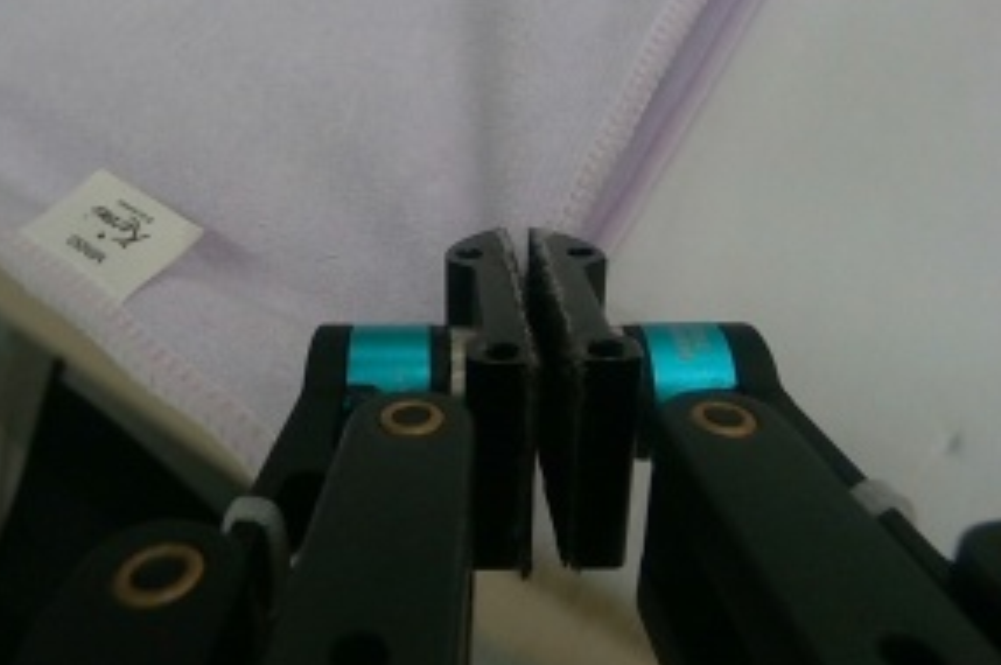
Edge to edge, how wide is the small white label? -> 2.4 centimeters
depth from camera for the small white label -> 17.2 centimeters
